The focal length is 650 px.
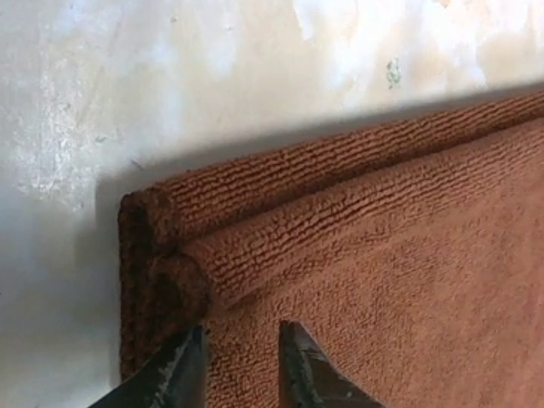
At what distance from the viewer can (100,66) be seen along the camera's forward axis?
0.401 feet

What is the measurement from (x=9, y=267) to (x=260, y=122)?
6.5cm

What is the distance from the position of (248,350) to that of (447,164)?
0.084 metres

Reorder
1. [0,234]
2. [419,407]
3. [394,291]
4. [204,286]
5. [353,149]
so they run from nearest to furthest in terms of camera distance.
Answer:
[0,234], [204,286], [353,149], [394,291], [419,407]

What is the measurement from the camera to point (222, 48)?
140mm

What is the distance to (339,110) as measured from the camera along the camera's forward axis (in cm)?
17.0

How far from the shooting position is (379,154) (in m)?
0.180

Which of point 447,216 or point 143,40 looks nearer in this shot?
point 143,40

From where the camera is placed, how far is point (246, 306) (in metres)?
0.151

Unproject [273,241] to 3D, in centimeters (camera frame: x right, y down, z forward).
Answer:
(0.0, 0.9, 15.1)

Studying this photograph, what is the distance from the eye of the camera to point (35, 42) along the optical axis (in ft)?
0.371

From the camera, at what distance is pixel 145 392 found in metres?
0.097

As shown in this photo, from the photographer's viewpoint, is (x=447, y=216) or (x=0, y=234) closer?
(x=0, y=234)

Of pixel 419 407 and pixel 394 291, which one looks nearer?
pixel 394 291

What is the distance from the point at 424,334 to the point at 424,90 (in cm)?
7.9

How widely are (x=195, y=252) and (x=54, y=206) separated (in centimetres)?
3.1

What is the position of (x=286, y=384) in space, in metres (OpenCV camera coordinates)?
(0.003, 0.038, 0.133)

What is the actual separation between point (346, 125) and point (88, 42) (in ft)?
0.251

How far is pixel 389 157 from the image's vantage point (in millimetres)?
183

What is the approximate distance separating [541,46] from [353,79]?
0.096 metres

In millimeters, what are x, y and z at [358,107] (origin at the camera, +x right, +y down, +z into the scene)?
(23, -25, 175)

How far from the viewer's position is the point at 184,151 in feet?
0.459

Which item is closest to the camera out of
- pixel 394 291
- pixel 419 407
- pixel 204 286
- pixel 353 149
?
pixel 204 286
